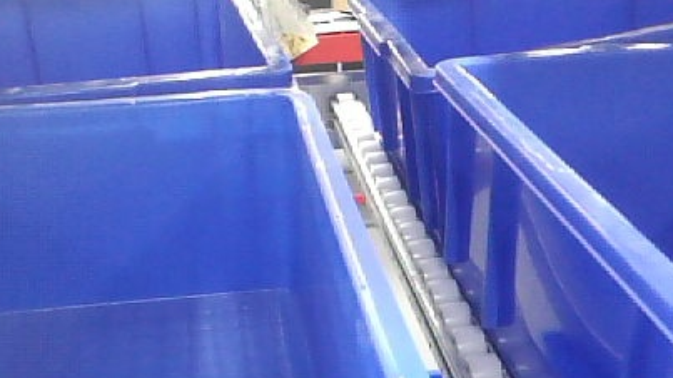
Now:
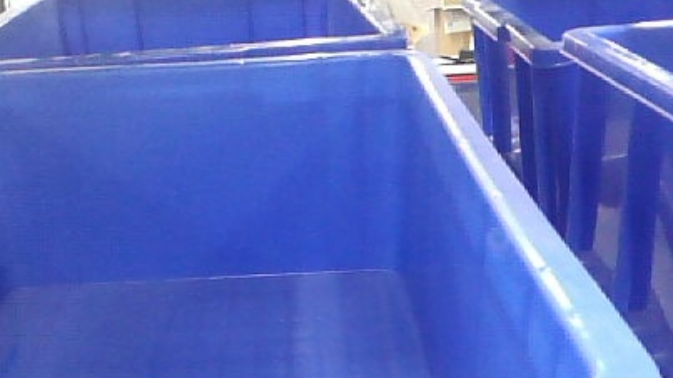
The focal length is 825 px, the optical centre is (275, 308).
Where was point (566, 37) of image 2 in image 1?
[438, 70]
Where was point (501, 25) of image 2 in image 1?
[383, 41]
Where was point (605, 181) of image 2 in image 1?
[475, 208]
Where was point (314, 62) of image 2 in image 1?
[204, 101]
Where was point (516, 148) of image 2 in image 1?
[402, 156]
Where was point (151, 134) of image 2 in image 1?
[47, 171]
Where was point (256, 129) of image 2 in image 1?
[151, 164]
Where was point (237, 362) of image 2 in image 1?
out of view
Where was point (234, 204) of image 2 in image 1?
[133, 234]
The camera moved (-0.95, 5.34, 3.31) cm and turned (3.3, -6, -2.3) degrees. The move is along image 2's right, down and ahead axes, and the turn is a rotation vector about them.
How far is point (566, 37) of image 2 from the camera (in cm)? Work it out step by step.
In image 1: (438, 70)
Lens distortion: small
With the camera's turn undone = (438, 70) rotated by (-3.3, 6, 2.3) degrees = (536, 124)
Disparity in y = 124 - 37 = 87 px
Pixels from centre = 124 - 308 = -184 px
Depth = (focal length * move down - pixels from centre * move ahead) / disparity = (825 * 5.34 - (-184) * 3.31) / 87 = (4405.5 - (-609.04)) / 87 = 5014.54 / 87 = 57.6 cm
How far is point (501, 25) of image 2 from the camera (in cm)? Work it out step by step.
In image 1: (383, 41)
Lens distortion: small
With the camera's turn undone = (383, 41) rotated by (-3.3, 6, 2.3) degrees = (480, 94)
Disparity in y = 94 - 25 = 69 px
Pixels from centre = 94 - 308 = -214 px
Depth = (focal length * move down - pixels from centre * move ahead) / disparity = (825 * 5.34 - (-214) * 3.31) / 69 = (4405.5 - (-708.34)) / 69 = 5113.84 / 69 = 74.1 cm
